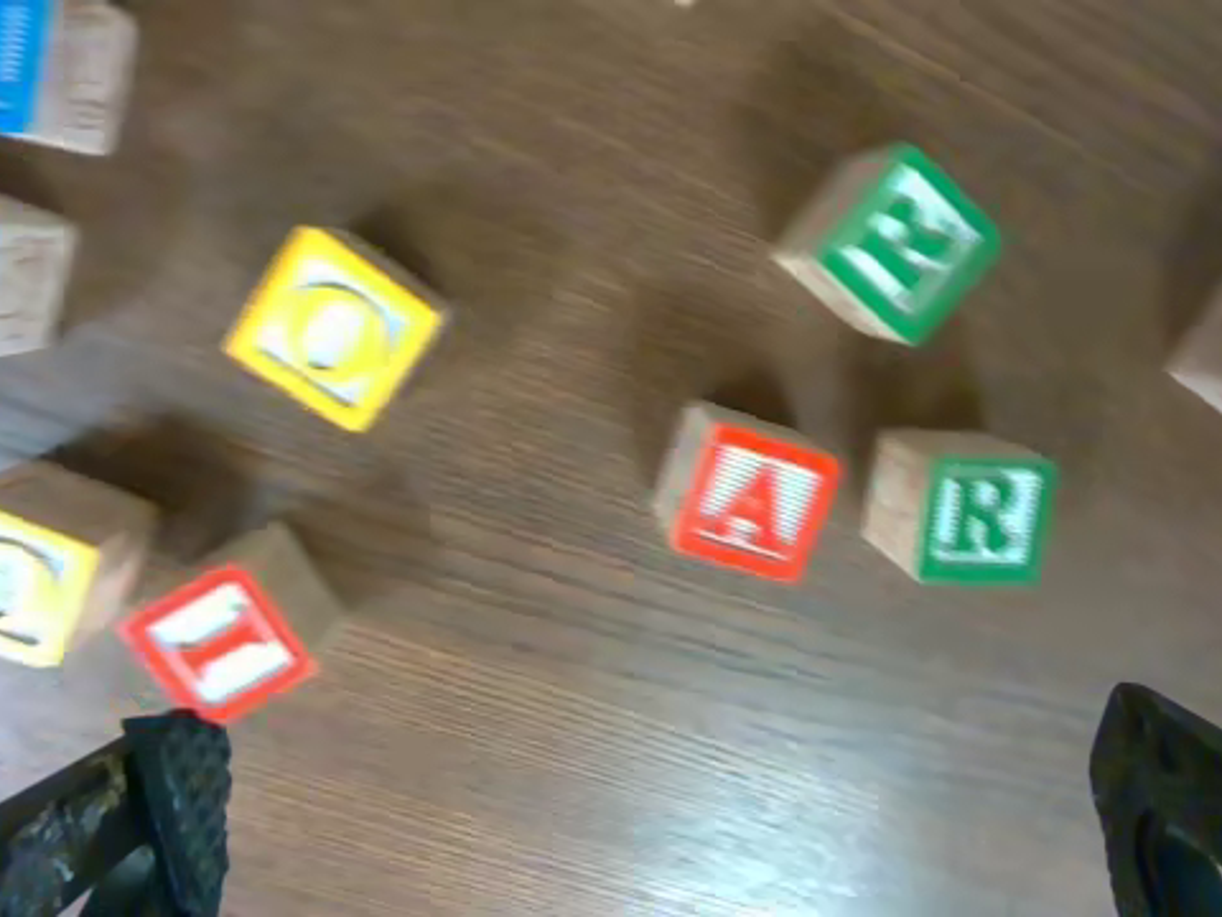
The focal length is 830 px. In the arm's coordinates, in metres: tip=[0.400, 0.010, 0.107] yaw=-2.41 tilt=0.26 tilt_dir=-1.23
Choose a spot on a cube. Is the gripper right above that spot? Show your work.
Cube: at (749, 497)
Spot straight below the gripper: (584, 496)
Offset right in the picture ≈ 0.035 m
Offset up in the picture ≈ 0.006 m
Picture right, in the arm's axes = (cos(yaw), sin(yaw)) = (cos(-2.41), sin(-2.41)) = (-0.744, -0.668)
Picture up, in the arm's axes = (-sin(yaw), cos(yaw)) = (0.668, -0.744)
Move = offset right × picture right + offset up × picture up = 0.035 × (-0.744, -0.668) + 0.006 × (0.668, -0.744) = (-0.022, -0.028) m
New position = tip + move = (0.400, 0.010) + (-0.022, -0.028) = (0.378, -0.018) m
Length of the move = √((-0.022)² + (-0.028)²) = 0.036 m
Lined up (within 0.02 m)? 0.036 ≥ 0.02, so no
